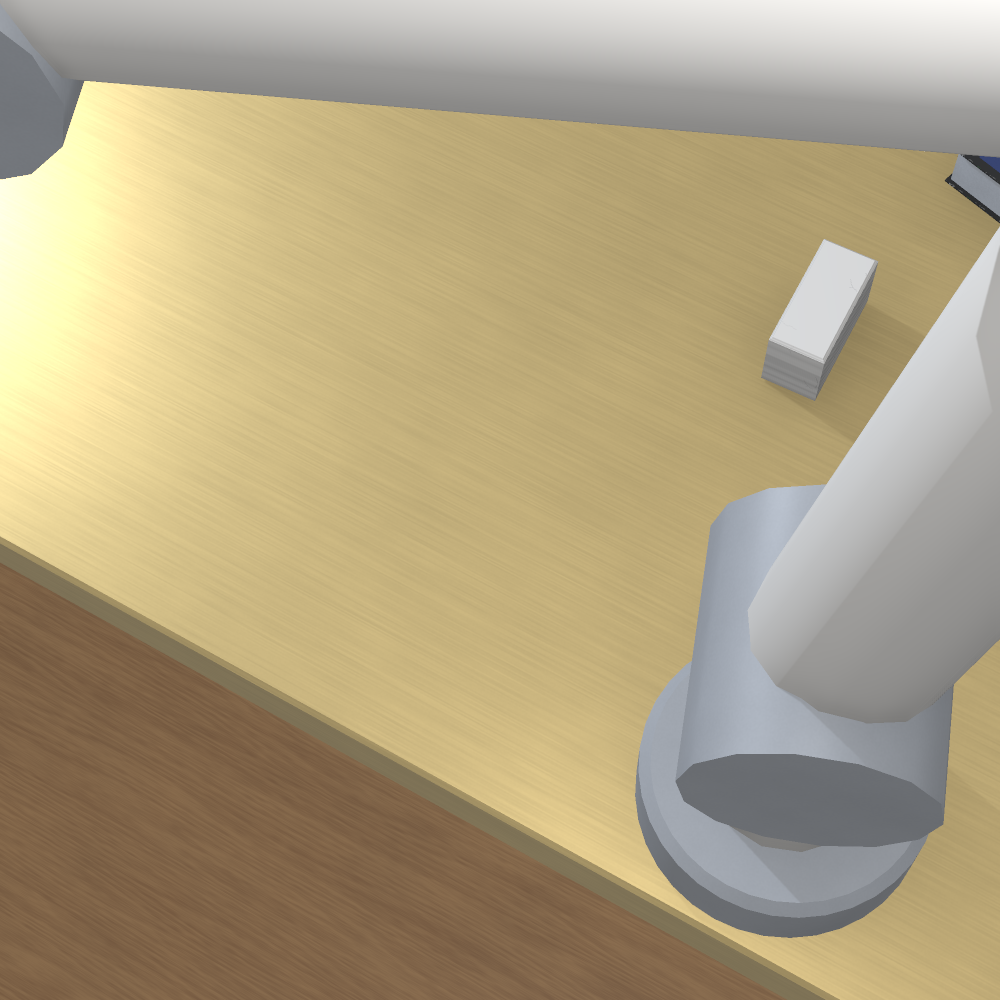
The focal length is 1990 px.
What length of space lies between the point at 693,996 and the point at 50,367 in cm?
80.4

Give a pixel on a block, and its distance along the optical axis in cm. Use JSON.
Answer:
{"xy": [819, 319], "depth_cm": 78.2}

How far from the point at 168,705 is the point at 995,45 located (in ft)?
4.159

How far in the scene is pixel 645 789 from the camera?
0.695 m

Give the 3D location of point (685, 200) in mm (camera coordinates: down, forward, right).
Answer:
(-128, 847, 79)

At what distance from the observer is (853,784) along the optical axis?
575mm

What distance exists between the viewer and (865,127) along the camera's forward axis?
0.364 metres

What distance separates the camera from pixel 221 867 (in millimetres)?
1475

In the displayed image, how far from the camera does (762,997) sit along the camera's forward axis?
4.674 ft

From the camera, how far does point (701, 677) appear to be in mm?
599

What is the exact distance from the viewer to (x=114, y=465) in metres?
0.794

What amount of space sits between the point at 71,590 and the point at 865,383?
1.077 feet

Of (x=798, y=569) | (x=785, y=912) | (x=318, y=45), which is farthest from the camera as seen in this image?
(x=785, y=912)

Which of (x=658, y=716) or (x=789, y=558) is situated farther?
(x=658, y=716)

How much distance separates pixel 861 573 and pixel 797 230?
36.5cm

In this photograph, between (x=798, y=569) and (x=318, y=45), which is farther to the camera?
(x=798, y=569)

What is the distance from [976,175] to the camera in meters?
0.833

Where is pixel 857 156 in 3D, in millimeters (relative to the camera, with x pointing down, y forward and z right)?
(-148, 856, 154)
